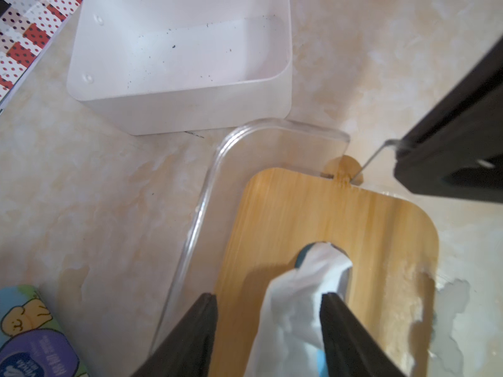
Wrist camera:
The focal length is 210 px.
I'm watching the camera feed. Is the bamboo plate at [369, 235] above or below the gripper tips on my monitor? Above.
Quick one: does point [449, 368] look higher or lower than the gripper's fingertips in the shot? Lower.
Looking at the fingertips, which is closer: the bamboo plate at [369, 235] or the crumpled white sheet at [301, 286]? The crumpled white sheet.
